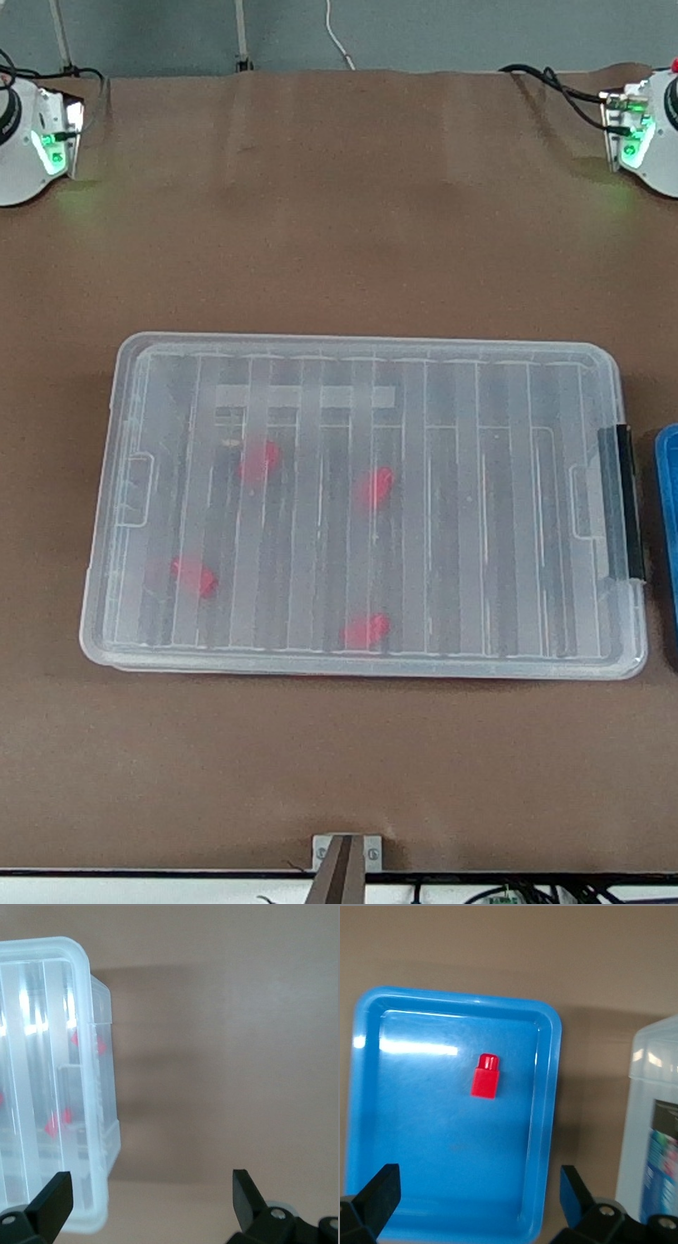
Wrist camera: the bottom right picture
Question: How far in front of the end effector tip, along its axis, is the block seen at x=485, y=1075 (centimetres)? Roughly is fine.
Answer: ~19 centimetres

